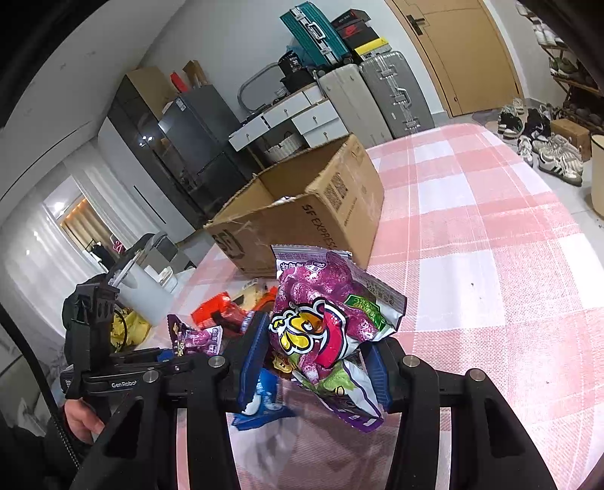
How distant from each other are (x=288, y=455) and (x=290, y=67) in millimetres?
2244

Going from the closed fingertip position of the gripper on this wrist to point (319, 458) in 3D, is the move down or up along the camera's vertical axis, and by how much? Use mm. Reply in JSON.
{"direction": "down", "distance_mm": 123}

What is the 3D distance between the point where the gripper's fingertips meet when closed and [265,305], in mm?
143

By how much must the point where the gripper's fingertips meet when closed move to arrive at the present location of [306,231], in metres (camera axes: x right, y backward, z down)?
(-0.007, -0.102, -0.066)

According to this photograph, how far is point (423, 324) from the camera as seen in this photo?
17.7 cm

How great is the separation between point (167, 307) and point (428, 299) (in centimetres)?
90.3

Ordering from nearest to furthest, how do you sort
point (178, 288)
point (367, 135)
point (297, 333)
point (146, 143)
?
point (297, 333), point (178, 288), point (367, 135), point (146, 143)

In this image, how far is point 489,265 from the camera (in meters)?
0.170

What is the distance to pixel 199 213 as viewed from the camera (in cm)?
299.2

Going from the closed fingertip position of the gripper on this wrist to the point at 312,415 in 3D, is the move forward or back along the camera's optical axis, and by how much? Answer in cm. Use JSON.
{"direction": "forward", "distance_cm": 4.0}

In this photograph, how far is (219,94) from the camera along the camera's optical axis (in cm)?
197.3

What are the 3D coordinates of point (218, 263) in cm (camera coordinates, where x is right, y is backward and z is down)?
(-23.0, -52.9, 0.7)

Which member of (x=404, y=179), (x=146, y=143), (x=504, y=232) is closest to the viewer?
(x=504, y=232)

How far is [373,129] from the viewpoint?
1.649 m

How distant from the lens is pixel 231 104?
6.811 ft

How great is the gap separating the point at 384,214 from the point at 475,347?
0.731 ft

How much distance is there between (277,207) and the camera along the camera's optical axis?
0.727 feet

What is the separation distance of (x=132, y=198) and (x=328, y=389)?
163.36 inches

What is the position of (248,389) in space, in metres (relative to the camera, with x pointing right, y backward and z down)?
(-0.023, -0.071, 0.046)

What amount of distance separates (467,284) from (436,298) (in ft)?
0.109

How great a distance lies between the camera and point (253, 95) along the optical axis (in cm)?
193.5

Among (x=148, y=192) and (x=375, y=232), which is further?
(x=148, y=192)

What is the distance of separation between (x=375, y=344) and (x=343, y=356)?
14mm

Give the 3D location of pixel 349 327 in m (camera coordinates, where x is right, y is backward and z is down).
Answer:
(0.015, -0.094, 0.028)

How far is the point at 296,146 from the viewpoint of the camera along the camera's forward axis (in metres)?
2.022

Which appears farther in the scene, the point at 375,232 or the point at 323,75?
the point at 323,75
